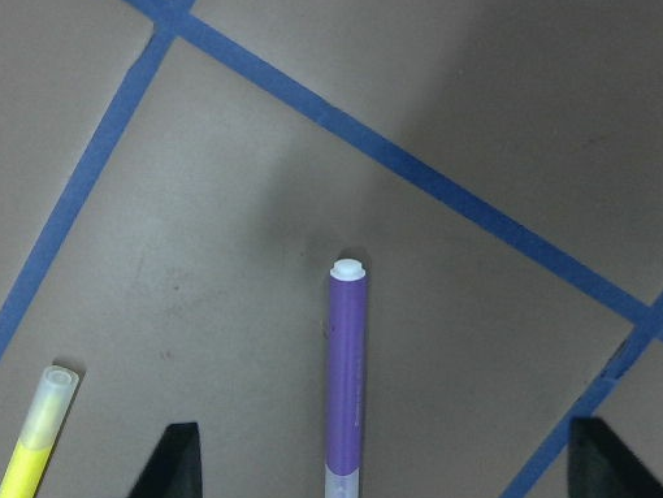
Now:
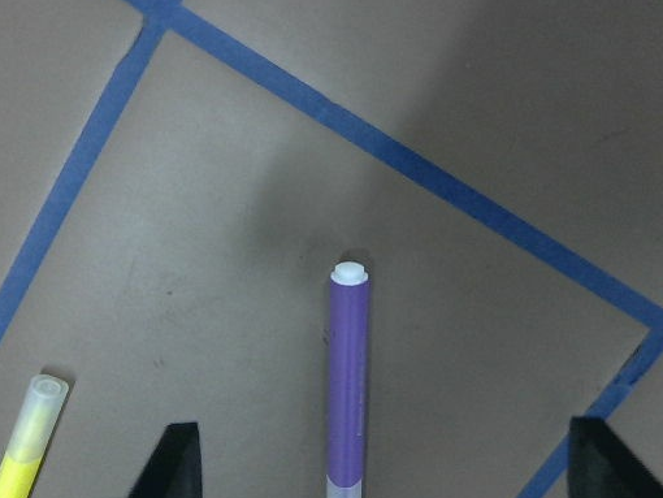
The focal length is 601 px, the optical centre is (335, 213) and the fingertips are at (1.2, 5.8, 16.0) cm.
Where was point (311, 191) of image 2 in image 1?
[312, 191]
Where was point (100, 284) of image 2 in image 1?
[110, 279]
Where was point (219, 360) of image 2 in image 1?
[222, 353]
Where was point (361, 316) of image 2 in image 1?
[358, 310]
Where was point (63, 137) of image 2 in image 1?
[76, 138]
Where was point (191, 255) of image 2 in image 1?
[197, 251]
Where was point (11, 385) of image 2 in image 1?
[23, 376]
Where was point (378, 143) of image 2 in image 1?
[376, 146]
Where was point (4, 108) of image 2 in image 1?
[23, 110]
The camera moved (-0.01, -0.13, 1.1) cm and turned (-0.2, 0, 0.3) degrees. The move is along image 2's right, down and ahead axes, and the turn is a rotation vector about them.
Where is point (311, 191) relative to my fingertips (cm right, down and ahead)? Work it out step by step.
In image 1: (312, 191)
Lens distortion: small
Corrected for the turn = (312, 191) rotated by (0.2, 0, -0.3) degrees = (312, 189)
Disparity in y = 189 − 191 = -2 px, too small to triangulate
Estimated depth ≈ 22.1 cm
Right of the camera = (x − centre x) × depth ÷ focal length = (311 − 335) × 22.1 ÷ 601 = -0.9 cm
Down from the camera = (y − centre y) × depth ÷ focal length = (191 − 213) × 22.1 ÷ 601 = -0.8 cm
Offset = (right, down, depth) − fingertips = (-0.9, -0.8, 22.1) − (1.2, 5.8, 16.0) = (-2.1, -6.6, 6.1) cm
Between the fingers? no
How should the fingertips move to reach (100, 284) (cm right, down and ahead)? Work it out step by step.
In image 1: (110, 279)
Lens distortion: small
Corrected for the turn = (110, 279) rotated by (0.2, 0, -0.3) degrees = (110, 278)
Disparity in x = 110 − 100 = 10 px
Pixels from centre = 110 − 335 = -225 px
Depth = (focal length × move right − pixels from centre × move ahead) ÷ disparity = (601 × (-0.01) − (-225) × 1.1) ÷ 10 = (-6.01 − (-247.5)) ÷ 10 = 241.49 ÷ 10 = 24.1 cm
Right of the camera = (x − centre x) × depth ÷ focal length = (100 − 335) × 24.1 ÷ 601 = -9.4 cm
Down from the camera = (y − centre y) × depth ÷ focal length = (284 − 213) × 24.1 ÷ 601 = 2.8 cm
Offset = (right, down, depth) − fingertips = (-9.4, 2.8, 24.1) − (1.2, 5.8, 16.0) = (-10.6, -3.0, 8.1) cm
Between the fingers? no
